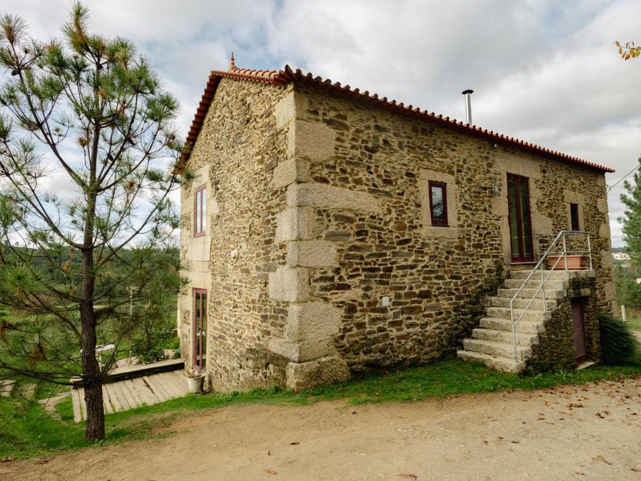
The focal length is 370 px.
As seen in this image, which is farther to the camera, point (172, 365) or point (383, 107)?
point (172, 365)

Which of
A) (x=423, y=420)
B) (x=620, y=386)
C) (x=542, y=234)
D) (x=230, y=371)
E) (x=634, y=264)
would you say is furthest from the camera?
(x=634, y=264)

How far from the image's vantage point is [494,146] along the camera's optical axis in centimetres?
842

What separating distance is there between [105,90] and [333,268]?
400 centimetres

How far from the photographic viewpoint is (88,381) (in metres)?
5.09

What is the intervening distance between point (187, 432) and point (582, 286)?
25.4 feet

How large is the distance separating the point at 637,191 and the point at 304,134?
1737cm

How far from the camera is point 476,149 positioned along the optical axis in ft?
26.6

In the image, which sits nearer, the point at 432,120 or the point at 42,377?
the point at 42,377

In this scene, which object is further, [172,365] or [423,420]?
[172,365]

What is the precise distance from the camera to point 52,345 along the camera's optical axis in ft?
15.8

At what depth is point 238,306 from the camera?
7.55 m

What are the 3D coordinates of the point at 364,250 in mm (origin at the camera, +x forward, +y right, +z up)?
(6363, 786, -161)

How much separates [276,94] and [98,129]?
2808 millimetres

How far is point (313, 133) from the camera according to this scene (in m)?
6.04

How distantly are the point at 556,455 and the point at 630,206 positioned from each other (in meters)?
18.6

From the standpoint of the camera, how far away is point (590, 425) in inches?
170

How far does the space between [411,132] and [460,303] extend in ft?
11.9

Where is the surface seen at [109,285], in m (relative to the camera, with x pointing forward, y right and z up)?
(5.04, -2.72, -0.57)

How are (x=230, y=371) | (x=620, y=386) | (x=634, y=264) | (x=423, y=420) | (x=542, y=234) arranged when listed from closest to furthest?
(x=423, y=420), (x=620, y=386), (x=230, y=371), (x=542, y=234), (x=634, y=264)

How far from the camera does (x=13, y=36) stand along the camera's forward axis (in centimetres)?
458

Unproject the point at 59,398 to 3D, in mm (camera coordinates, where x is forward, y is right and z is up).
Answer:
(8808, -5770, -3505)

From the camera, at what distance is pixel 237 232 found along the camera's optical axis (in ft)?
25.1
